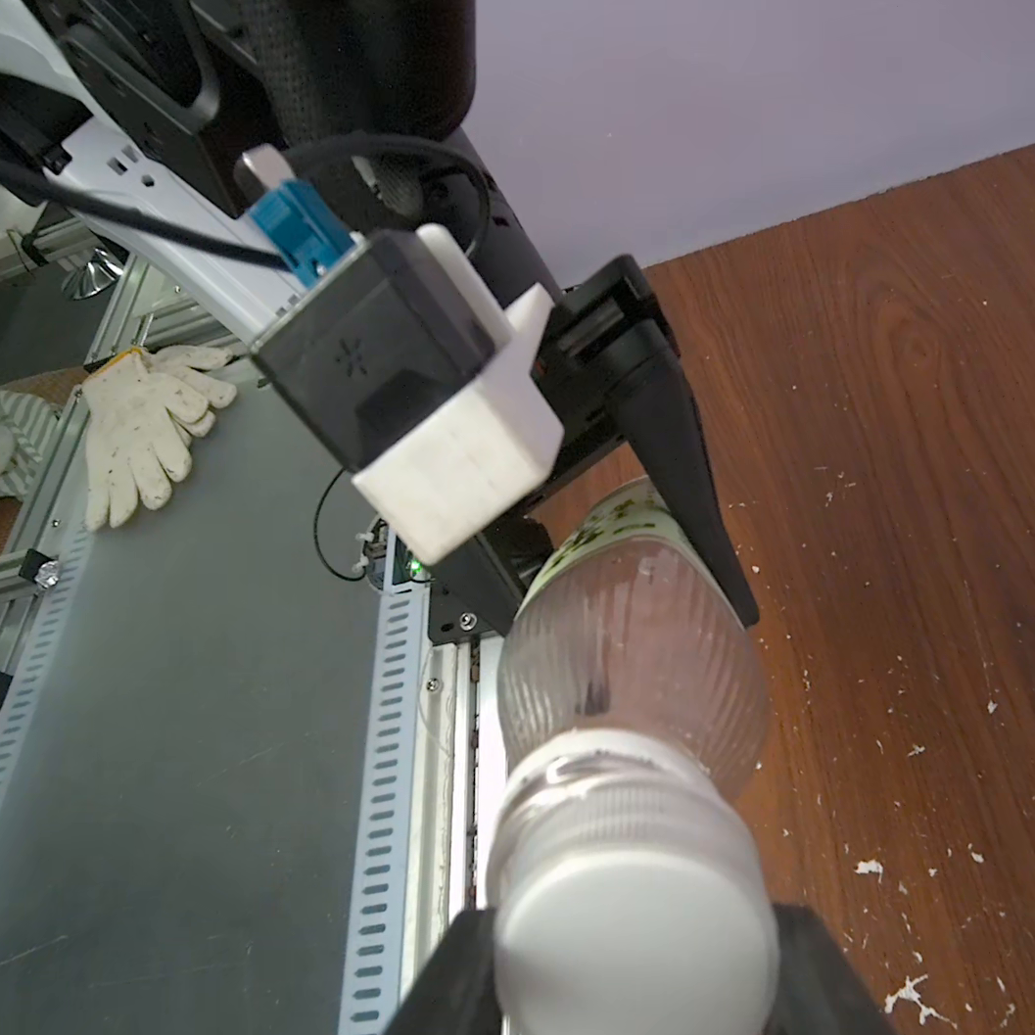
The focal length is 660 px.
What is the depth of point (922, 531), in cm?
44.8
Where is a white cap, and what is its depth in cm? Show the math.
Position in the image: (635, 915)
Edges: (497, 918), (771, 907)
Span in pixels = √((771 - 497)² + (918 - 907)²) = 274 px
Physical span ≈ 3.5 cm
Depth = focal length × physical span / span in pixels = 660 × 3.5 / 274 = 8.4 cm
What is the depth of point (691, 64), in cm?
53.3
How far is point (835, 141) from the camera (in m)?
0.60
